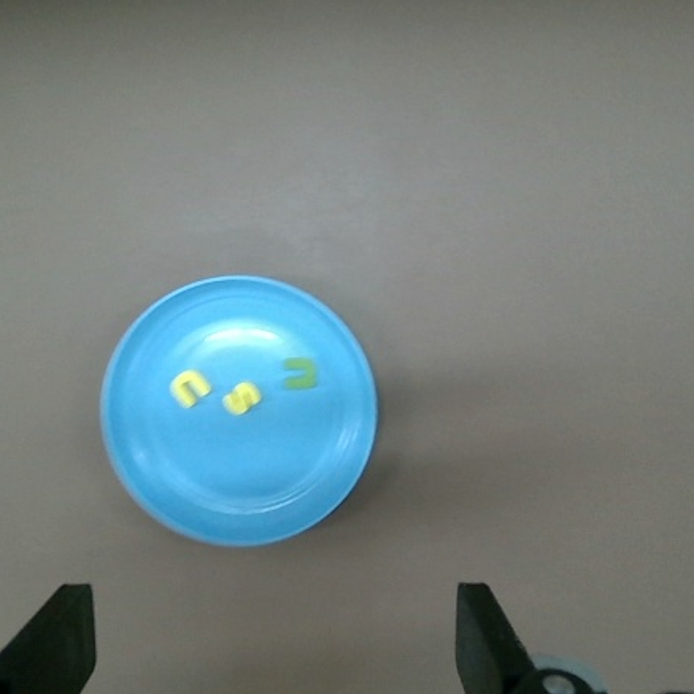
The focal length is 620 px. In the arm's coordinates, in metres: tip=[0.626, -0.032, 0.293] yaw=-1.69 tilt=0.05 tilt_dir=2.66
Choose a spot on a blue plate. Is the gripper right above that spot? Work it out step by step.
Blue plate: at (248, 475)
Spot straight below the gripper: (309, 394)
Offset right in the image ≈ -0.047 m
Offset up in the image ≈ -0.061 m
Image right, in the arm's axes = (cos(yaw), sin(yaw)) = (cos(-1.69), sin(-1.69)) = (-0.119, -0.993)
Image up, in the arm's axes = (-sin(yaw), cos(yaw)) = (0.993, -0.119)
Move = offset right × image right + offset up × image up = -0.047 × (-0.119, -0.993) + (-0.061) × (0.993, -0.119) = (-0.055, 0.054) m
Target = tip + move = (0.626, -0.032) + (-0.055, 0.054) = (0.571, 0.022) m
Length of the move = √((-0.055)² + 0.054²) = 0.077 m
Lined up (within 0.02 m)? 0.077 ≥ 0.02, so no
